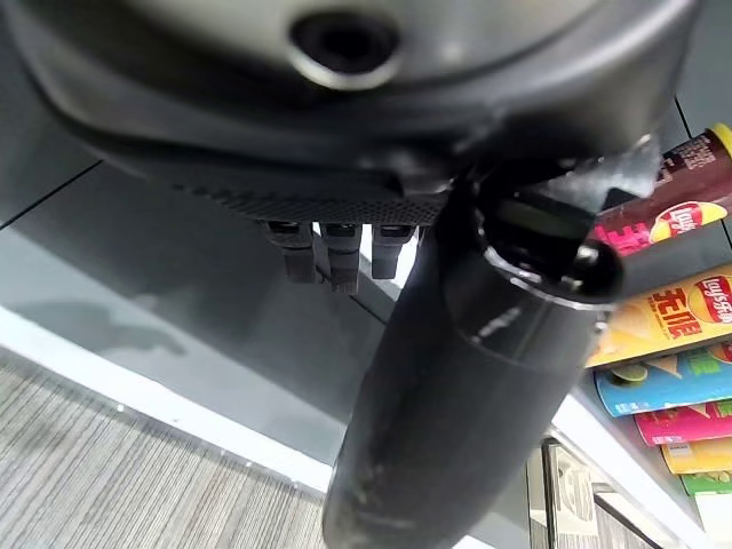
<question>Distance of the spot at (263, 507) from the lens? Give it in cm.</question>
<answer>58.6</answer>
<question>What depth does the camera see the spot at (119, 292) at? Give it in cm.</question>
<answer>41.2</answer>
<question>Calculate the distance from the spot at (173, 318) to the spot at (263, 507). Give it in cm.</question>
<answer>36.5</answer>
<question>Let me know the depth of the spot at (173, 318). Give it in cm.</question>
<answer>44.4</answer>
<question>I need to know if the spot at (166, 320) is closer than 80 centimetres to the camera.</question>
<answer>yep</answer>
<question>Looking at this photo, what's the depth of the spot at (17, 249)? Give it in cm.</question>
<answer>36.0</answer>
